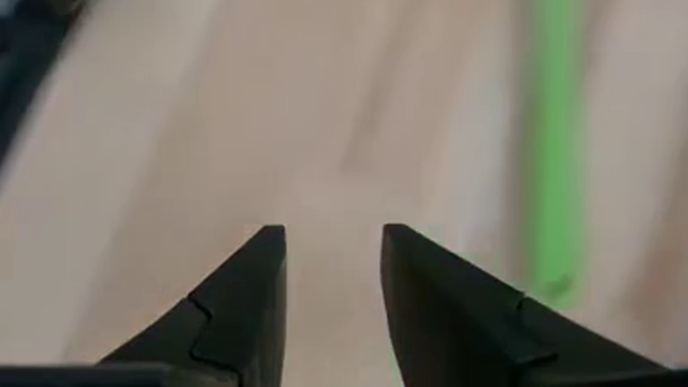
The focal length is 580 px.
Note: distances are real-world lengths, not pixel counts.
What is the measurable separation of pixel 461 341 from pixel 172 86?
146 mm

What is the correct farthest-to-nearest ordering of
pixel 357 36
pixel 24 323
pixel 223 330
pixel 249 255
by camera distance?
pixel 357 36 > pixel 24 323 > pixel 249 255 > pixel 223 330

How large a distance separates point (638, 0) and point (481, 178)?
9.2 centimetres

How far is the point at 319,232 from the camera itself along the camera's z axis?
0.193 m

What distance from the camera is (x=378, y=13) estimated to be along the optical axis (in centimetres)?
20.3

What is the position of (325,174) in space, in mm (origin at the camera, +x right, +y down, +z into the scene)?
(-7, -7, 195)

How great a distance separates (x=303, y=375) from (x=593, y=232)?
0.111 m

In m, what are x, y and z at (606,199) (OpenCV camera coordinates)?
(0.090, 0.001, 0.212)

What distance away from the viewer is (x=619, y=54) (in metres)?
0.218

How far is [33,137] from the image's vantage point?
0.178 m

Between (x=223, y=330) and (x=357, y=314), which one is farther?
(x=357, y=314)

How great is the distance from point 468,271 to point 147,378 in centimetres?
6.0

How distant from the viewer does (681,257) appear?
0.215 m

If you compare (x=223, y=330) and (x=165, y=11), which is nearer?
(x=223, y=330)

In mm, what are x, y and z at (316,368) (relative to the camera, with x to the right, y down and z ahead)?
(-10, 56, 190)

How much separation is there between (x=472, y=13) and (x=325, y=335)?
0.124m

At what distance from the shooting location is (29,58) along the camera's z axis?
181mm

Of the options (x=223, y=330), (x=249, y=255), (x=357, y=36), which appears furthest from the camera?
(x=357, y=36)

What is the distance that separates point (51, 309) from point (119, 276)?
0.023m

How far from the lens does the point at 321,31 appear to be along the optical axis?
198 millimetres

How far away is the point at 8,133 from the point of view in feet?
0.582

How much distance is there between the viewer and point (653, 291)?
21.2 centimetres
